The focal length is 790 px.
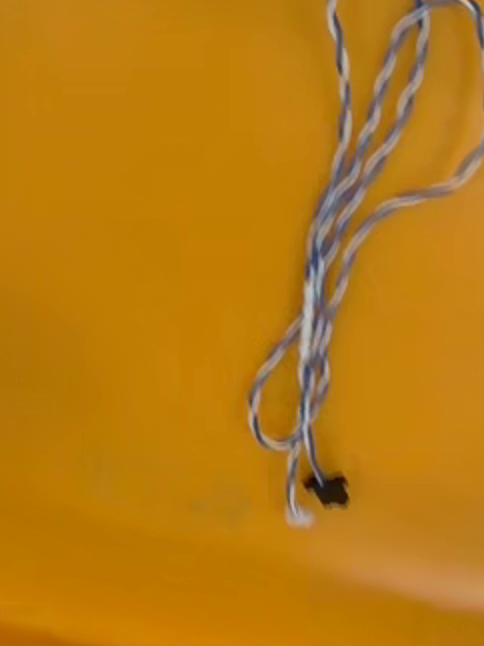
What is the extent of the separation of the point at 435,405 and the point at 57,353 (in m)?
0.109

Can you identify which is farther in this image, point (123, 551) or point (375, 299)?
point (123, 551)

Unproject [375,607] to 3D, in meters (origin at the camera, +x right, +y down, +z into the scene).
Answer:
(0.043, 0.092, 0.253)

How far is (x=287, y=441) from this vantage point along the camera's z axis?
0.230 meters

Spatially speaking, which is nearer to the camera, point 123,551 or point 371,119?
point 371,119

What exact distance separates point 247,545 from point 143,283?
0.089 meters

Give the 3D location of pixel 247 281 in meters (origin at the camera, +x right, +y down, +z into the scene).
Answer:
(0.001, -0.011, 0.215)

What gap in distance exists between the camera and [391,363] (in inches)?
8.81

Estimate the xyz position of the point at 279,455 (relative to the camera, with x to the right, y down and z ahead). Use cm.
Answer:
(1.1, 3.9, 23.3)

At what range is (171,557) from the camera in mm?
244

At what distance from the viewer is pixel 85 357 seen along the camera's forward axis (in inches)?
8.73

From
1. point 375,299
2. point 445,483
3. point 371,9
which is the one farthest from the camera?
point 445,483

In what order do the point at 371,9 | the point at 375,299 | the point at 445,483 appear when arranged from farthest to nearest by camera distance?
the point at 445,483, the point at 375,299, the point at 371,9

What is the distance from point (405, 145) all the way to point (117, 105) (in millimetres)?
74

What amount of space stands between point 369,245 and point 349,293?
1.4cm

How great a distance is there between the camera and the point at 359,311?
0.219 metres

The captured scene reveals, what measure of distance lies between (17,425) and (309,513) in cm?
9.0

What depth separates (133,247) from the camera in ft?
0.695

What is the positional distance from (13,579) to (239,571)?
0.232ft

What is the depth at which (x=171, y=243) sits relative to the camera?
21.1 cm

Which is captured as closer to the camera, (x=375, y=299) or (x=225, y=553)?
(x=375, y=299)

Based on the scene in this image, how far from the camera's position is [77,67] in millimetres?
197

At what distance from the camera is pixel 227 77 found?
0.650 ft
